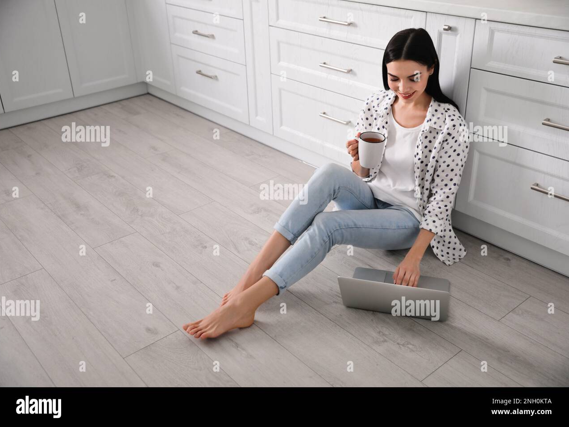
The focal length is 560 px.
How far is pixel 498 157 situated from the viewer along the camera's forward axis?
6.14 feet

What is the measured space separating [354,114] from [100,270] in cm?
117

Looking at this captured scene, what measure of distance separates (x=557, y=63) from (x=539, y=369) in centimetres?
86

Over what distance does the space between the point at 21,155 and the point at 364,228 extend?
200 cm

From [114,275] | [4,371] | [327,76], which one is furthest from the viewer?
[327,76]

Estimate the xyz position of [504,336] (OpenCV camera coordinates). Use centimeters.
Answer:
(64, 35, 163)

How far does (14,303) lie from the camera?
1812 mm

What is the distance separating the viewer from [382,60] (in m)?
2.06

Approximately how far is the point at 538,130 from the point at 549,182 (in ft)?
0.54

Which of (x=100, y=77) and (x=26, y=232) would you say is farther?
(x=100, y=77)

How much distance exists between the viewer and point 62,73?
3.32 metres

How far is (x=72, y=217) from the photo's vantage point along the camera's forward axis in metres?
2.32

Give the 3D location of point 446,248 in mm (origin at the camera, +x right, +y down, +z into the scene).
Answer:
(557, 120, 1934)

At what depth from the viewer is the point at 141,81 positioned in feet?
12.0

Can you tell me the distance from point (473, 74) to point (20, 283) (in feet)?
5.46

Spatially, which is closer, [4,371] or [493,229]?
[4,371]

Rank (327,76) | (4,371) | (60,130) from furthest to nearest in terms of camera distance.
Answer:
1. (60,130)
2. (327,76)
3. (4,371)

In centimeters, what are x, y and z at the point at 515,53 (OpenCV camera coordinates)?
(70, -49, 172)

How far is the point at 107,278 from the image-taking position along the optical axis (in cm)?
193

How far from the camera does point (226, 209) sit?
2355mm

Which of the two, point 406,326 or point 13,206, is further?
point 13,206

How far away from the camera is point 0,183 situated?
2610mm

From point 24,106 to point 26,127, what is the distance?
125 mm
